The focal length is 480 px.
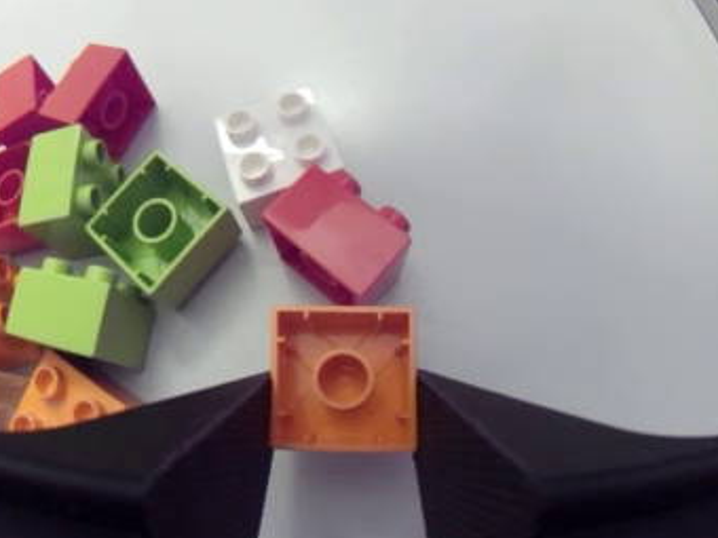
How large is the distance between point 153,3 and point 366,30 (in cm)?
10.0

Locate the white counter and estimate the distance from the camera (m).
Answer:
[573, 186], 0.151 m

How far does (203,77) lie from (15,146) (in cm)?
7.5

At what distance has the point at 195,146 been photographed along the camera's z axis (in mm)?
154

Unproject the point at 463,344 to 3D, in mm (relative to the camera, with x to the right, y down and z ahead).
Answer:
(30, 22, 135)

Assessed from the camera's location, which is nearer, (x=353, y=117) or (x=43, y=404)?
(x=43, y=404)

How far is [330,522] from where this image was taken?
0.119 metres

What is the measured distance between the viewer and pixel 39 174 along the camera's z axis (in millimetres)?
117

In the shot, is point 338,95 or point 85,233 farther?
point 338,95

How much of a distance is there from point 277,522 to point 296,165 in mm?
101

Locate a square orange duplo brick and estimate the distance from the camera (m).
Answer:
[343,376], 0.105 m

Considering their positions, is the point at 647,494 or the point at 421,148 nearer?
the point at 647,494

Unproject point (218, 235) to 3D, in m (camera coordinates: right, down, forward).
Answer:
(-0.038, -0.009, 0.127)

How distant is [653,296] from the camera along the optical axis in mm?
140

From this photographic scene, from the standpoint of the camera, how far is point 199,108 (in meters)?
0.159

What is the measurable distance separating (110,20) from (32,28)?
0.052 meters

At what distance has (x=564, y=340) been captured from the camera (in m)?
0.135

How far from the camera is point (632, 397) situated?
0.130 m

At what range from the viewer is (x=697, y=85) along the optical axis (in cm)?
16.9
